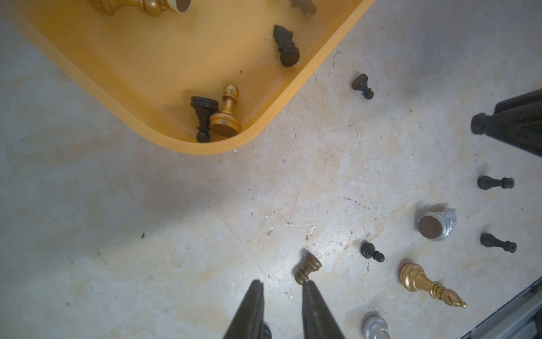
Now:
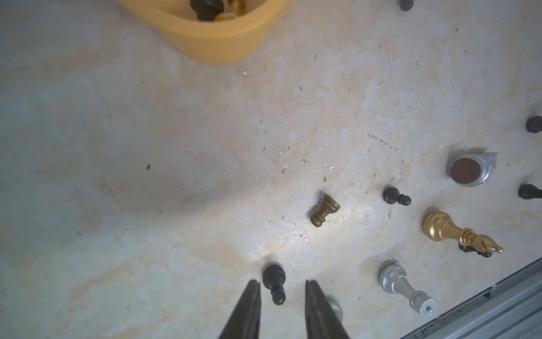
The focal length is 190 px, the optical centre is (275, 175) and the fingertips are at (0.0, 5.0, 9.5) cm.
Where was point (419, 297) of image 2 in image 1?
out of view
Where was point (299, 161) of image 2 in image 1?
[283, 223]
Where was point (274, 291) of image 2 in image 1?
out of view
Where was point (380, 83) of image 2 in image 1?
[351, 154]
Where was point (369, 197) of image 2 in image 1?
[348, 252]
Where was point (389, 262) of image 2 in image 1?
[370, 313]
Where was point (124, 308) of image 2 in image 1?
out of view
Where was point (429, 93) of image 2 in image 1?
[394, 161]
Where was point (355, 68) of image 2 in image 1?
[330, 143]
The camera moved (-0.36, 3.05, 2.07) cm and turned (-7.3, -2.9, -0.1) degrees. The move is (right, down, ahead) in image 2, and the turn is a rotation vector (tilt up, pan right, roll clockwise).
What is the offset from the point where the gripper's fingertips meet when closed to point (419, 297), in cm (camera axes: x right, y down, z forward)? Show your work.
Same point in image 1: out of view, so can't triangulate
Depth by eye ≈ 16.3 cm
Right of the camera ≈ 12.4 cm
Down from the camera ≈ 9.7 cm
From the fingertips = (right, down, depth) - fingertips = (12.4, 9.7, 16.3) - (0.0, 5.0, 9.5) = (12.4, 4.7, 6.8) cm
Between the fingers? no
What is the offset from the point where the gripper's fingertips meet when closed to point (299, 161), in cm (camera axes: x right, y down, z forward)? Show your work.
Same point in image 1: (283, 223)
Lens distortion: small, but non-square pixels can throw off triangulation
Depth by eye ≈ 16.2 cm
Right of the camera = (x - centre x) * depth / focal length = (299 - 275) * 16.2 / 190 = 2.0 cm
Down from the camera = (y - centre y) * depth / focal length = (161 - 175) * 16.2 / 190 = -1.2 cm
From the fingertips = (right, down, depth) - fingertips = (2.0, -1.2, 16.2) - (0.0, 5.0, 9.5) = (2.0, -6.2, 6.7) cm
Between the fingers? no
